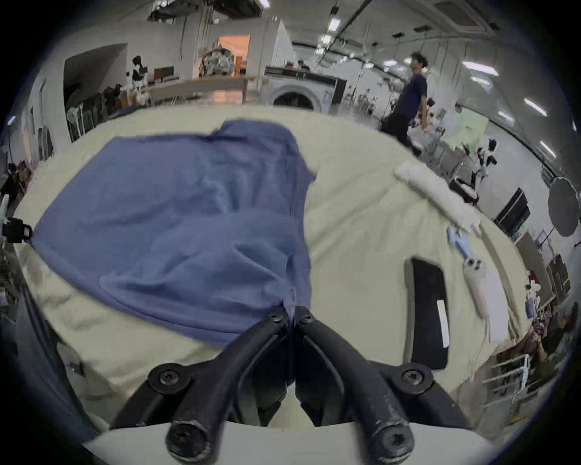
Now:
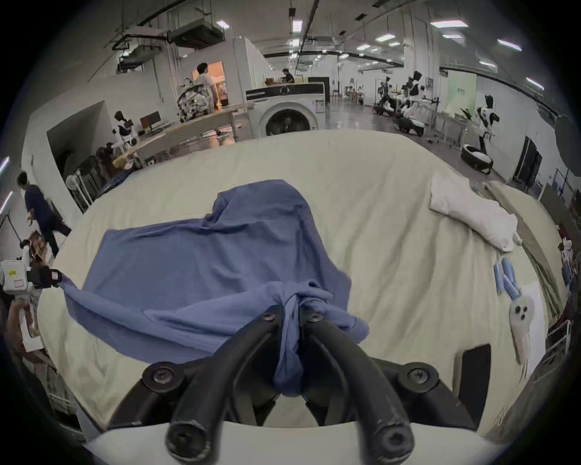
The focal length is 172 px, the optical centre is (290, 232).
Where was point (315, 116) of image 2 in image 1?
[321, 105]
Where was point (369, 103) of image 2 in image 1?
[378, 115]
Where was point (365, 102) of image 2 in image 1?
[373, 113]
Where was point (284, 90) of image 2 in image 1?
[300, 75]
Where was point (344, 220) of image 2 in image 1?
[319, 155]
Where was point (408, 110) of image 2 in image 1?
[412, 130]
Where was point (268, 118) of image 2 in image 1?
[278, 94]
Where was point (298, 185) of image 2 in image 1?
[289, 133]
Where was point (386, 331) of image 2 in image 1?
[338, 214]
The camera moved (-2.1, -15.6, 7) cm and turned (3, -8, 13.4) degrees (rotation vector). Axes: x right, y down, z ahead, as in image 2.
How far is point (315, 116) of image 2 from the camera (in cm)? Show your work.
Match in image 1: (321, 105)
Lens distortion: too large to triangulate
Depth by eye ~ 111.5 cm
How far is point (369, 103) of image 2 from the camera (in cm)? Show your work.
Match in image 1: (378, 115)
Lens distortion: too large to triangulate
Depth by eye ~ 519.2 cm
